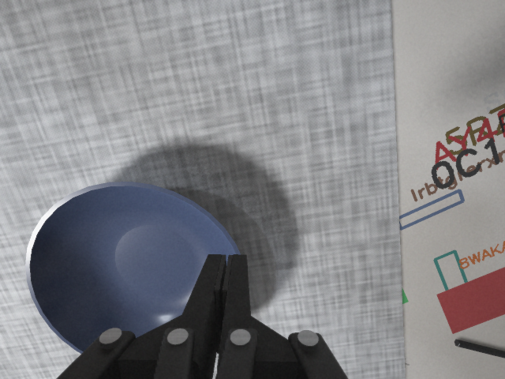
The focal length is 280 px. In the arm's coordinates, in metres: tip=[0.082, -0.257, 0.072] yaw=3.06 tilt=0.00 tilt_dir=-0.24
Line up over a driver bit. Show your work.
Driver bit: pixel (480, 348)
Going straight down, the gripper lands at: (242, 188)
Gap right in the image ~ 0.220 m
Gap up in the image ~ -0.155 m
Image right, in the arm's axes = (cos(yaw), sin(yaw)) = (cos(3.06), sin(3.06)) = (-0.997, 0.082)
Image up, in the arm's axes = (-sin(yaw), cos(yaw)) = (-0.082, -0.997)
Move = gap right * image right + gap up * image up = 0.220 * (-0.997, 0.082) + (-0.155) * (-0.082, -0.997) = (-0.207, 0.173) m
Target = tip + move = (0.082, -0.257) + (-0.207, 0.173) = (-0.125, -0.084) m
Length of the move = sqrt((-0.207)**2 + 0.173**2) = 0.270 m
Lined up already (within 0.02 m)? 0.270 >= 0.02, so no
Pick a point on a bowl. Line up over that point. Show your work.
Bowl: pixel (119, 259)
Going straight down, the gripper lands at: (242, 188)
Gap right in the image ~ -0.106 m
Gap up in the image ~ -0.062 m
Image right, in the arm's axes = (cos(yaw), sin(yaw)) = (cos(3.06), sin(3.06)) = (-0.997, 0.082)
Image up, in the arm's axes = (-sin(yaw), cos(yaw)) = (-0.082, -0.997)
Move = gap right * image right + gap up * image up = -0.106 * (-0.997, 0.082) + (-0.062) * (-0.082, -0.997) = (0.111, 0.053) m
Target = tip + move = (0.082, -0.257) + (0.111, 0.053) = (0.193, -0.204) m
Length of the move = sqrt(0.111**2 + 0.053**2) = 0.123 m
Lined up already (within 0.02 m)? 0.123 >= 0.02, so no
